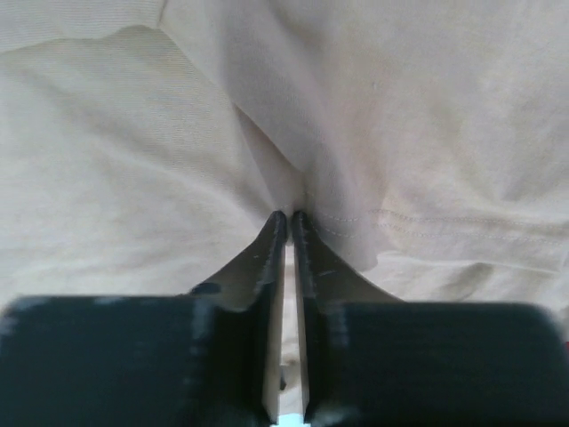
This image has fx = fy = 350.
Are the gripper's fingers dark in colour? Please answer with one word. Yes
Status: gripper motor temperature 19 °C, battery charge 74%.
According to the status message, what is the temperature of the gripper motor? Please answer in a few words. 19 °C
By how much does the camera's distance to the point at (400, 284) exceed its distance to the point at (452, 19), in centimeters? About 6cm
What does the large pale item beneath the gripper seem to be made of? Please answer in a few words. Soft fabric
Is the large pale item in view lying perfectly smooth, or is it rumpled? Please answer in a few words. Rumpled, with folds
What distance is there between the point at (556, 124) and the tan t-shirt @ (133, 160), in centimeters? About 21cm
